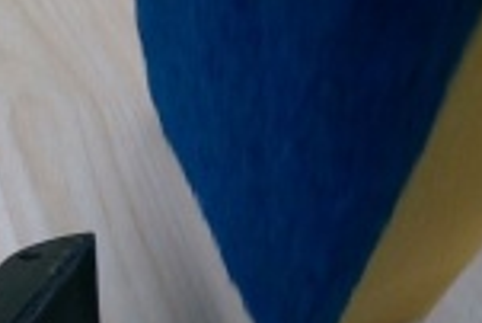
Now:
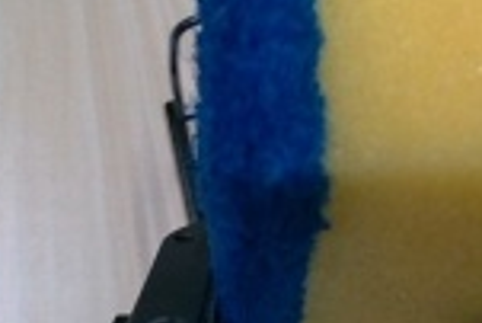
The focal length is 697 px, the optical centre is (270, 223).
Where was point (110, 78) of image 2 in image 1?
out of view
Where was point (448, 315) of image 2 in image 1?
on the gripper
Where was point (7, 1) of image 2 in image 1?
out of view
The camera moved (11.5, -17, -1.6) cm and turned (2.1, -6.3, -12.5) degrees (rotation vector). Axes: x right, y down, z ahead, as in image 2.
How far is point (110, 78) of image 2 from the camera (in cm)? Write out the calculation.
In image 1: out of view, so can't triangulate
Depth by eye ≈ 27.4 cm
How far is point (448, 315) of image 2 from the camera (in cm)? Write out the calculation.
In image 1: it moves with the camera, so can't triangulate
Depth by eye ≈ 7.1 cm
